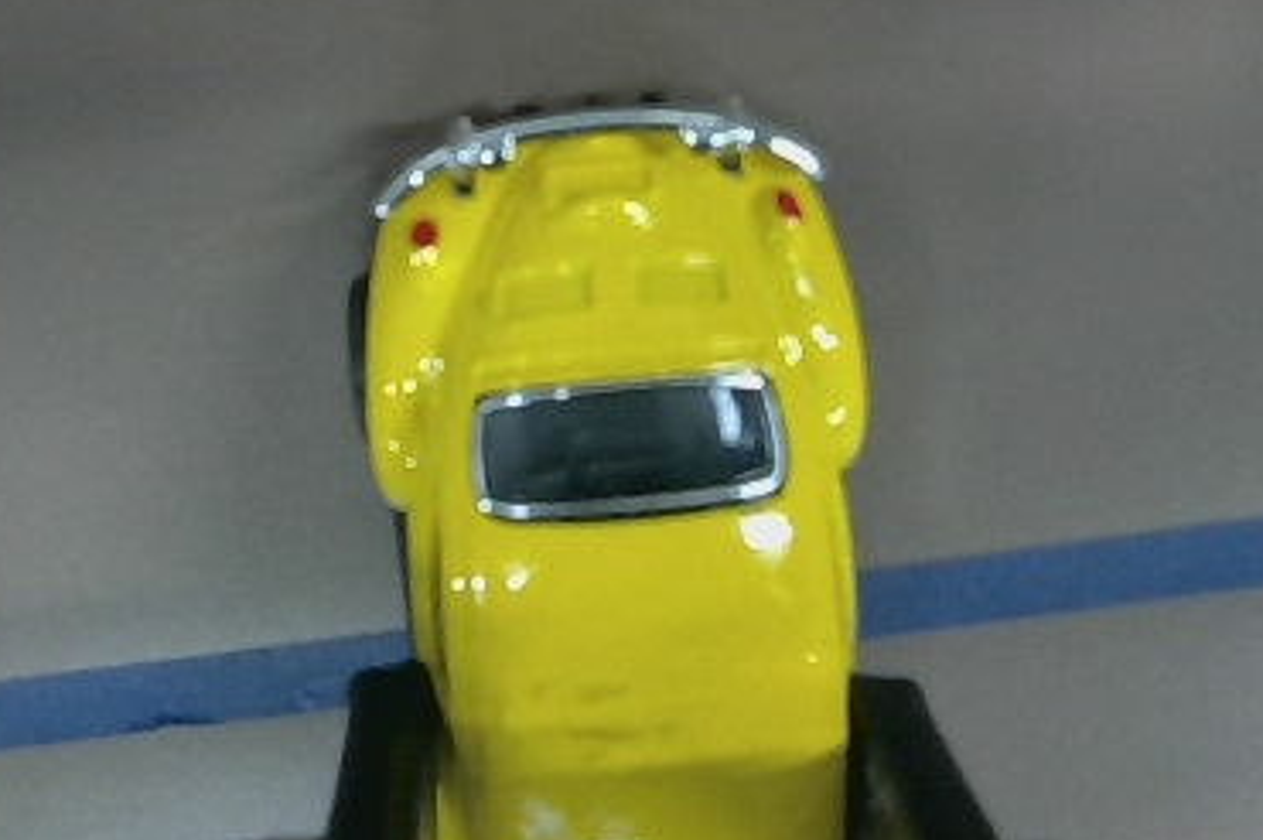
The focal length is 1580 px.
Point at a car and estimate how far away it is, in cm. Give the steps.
Position in the image: (609, 332)
Edge pixels: (404, 560), (851, 560)
Size in pixels = 851 - 404 = 447 px
True size: about 4.0 cm
Distance from the camera = focal length * true size / size in pixels = 1580 * 4.0 / 447 = 14.1 cm
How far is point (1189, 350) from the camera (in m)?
0.17
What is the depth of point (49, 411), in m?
0.17
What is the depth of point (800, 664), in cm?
13.7
